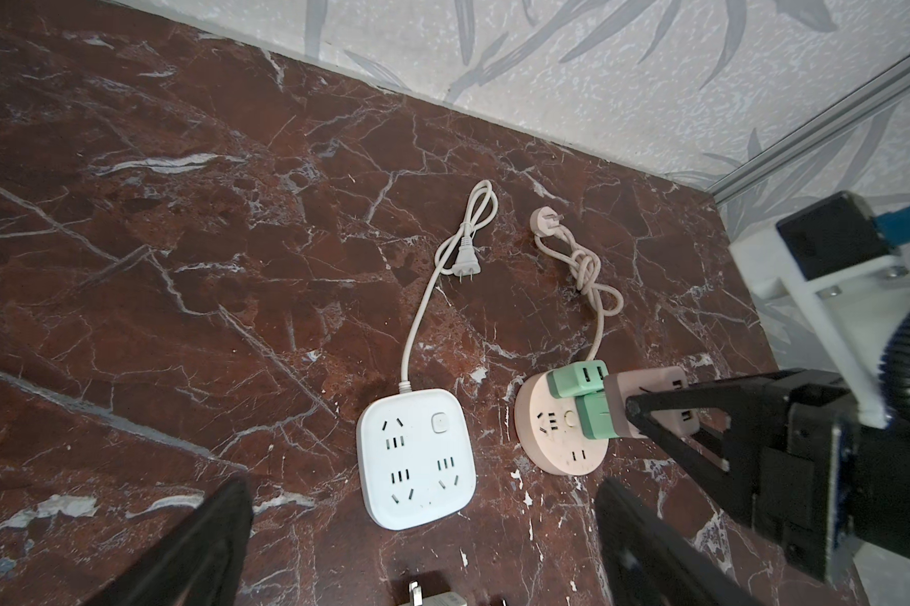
[request] Does the white square power strip fall short of being as far from the camera as the plug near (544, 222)? Return JSON.
[reply] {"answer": "yes"}
[request] If the plug were removed, would the number of items to the right of the gripper, from the camera's view, go down? Return JSON.
[reply] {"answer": "yes"}
[request] Which of the white square power strip or the plug sits with a smaller gap to the image's upper border? Return JSON.
[reply] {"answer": "the plug"}
[request] If pixel size alone were used to judge real size, would that method overestimate or underestimate the white square power strip relative to the plug? Return JSON.
[reply] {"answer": "overestimate"}
